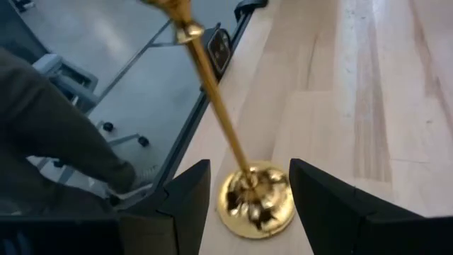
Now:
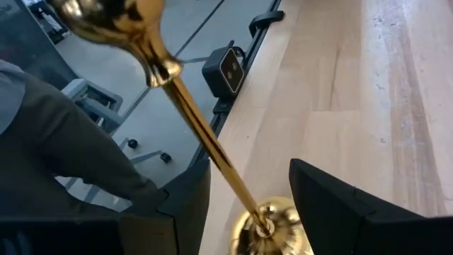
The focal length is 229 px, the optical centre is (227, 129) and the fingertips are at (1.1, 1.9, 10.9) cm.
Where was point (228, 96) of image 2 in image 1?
[216, 74]
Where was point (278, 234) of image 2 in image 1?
[260, 188]
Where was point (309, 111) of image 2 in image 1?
[288, 91]
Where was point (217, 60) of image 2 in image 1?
[206, 40]
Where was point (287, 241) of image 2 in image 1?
[266, 194]
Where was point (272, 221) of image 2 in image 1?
[257, 177]
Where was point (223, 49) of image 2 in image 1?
[211, 30]
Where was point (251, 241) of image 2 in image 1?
[238, 195]
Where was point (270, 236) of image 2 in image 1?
[253, 188]
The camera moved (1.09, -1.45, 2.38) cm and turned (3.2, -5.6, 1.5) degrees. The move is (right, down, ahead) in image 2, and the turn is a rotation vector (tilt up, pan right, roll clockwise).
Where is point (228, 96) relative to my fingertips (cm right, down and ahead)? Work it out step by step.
Same point in image 1: (216, 74)
Lens distortion: small
Corrected for the turn = (216, 74) rotated by (-3.2, 5.6, -1.5) degrees = (237, 87)
Shift in x = 237 - 228 = 9 px, too small to triangulate
Depth ≈ 28.0 cm
Right of the camera = (x - centre x) * depth / focal length = (228 - 227) * 28.0 / 229 = 0.1 cm
Down from the camera = (y - centre y) * depth / focal length = (96 - 129) * 28.0 / 229 = -4.0 cm
Offset = (right, down, depth) - fingertips = (0.1, -4.0, 28.0) - (1.1, 1.9, 10.9) = (-1.0, -5.9, 17.1) cm
Between the fingers? no
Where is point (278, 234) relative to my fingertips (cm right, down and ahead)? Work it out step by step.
Same point in image 1: (260, 188)
Lens distortion: small
Corrected for the turn = (260, 188) rotated by (-3.2, 5.6, -1.5) degrees = (286, 202)
Shift in y = 202 - 234 = -32 px
Pixels from centre = 202 - 129 = 73 px
Depth = (focal length * move down - pixels from centre * move ahead) / shift = (229 * (-1.45) - 73 * 2.38) / (-32) = (-332.05 - 173.74) / (-32) = -505.79 / (-32) = 15.8 cm
Right of the camera = (x - centre x) * depth / focal length = (278 - 227) * 15.8 / 229 = 3.5 cm
Down from the camera = (y - centre y) * depth / focal length = (234 - 129) * 15.8 / 229 = 7.2 cm
Offset = (right, down, depth) - fingertips = (3.5, 7.2, 15.8) - (1.1, 1.9, 10.9) = (2.4, 5.3, 4.9) cm
Between the fingers? no
